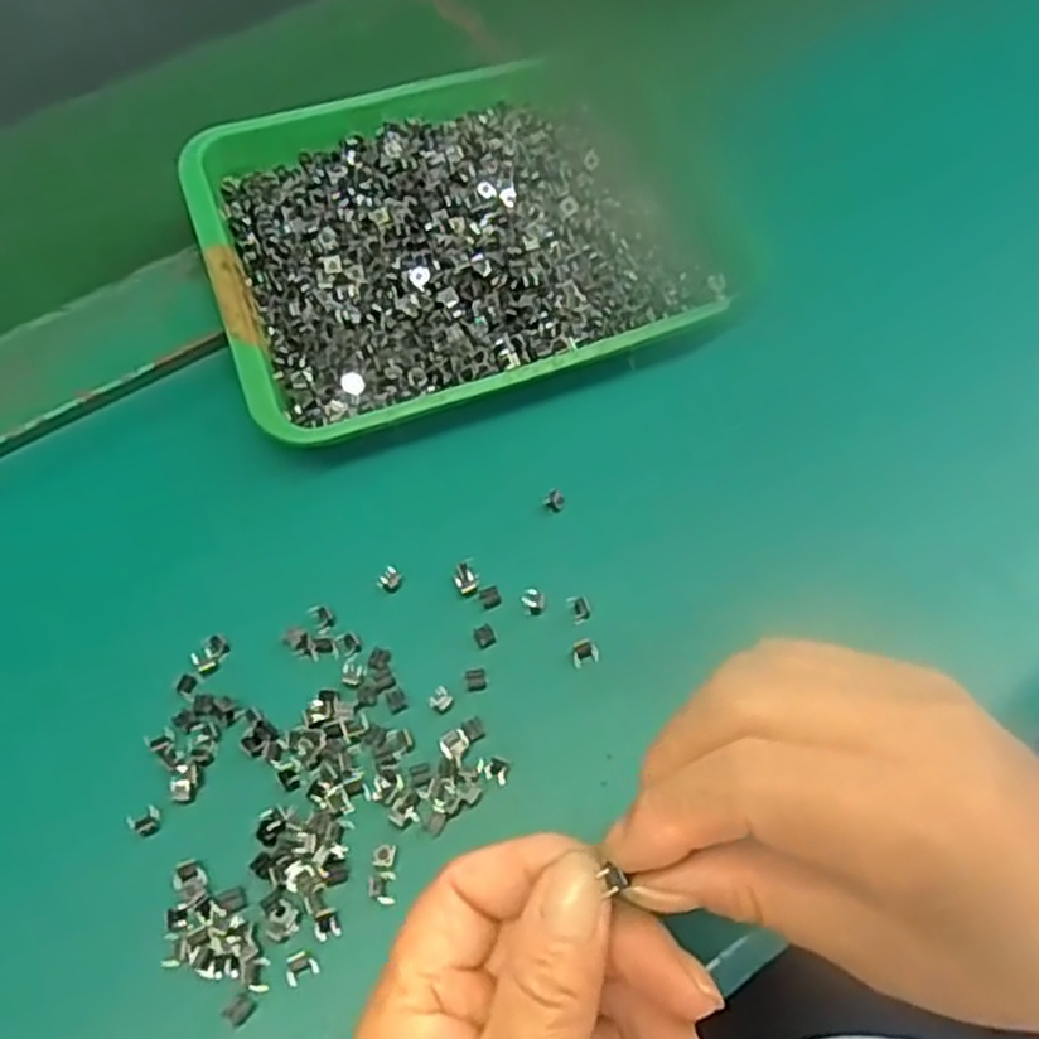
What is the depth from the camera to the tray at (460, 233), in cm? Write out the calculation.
Edges: (220, 316), (686, 174)
Real size across the line of sight ≈ 20.6 cm
Apparent size = √((686 − 220)² + (316 − 174)²) = 487 px
Focal length ≈ 930 px
Distance from the camera = focal length × real size ÷ apparent size = 930 × 20.6 ÷ 487 = 39.3 cm
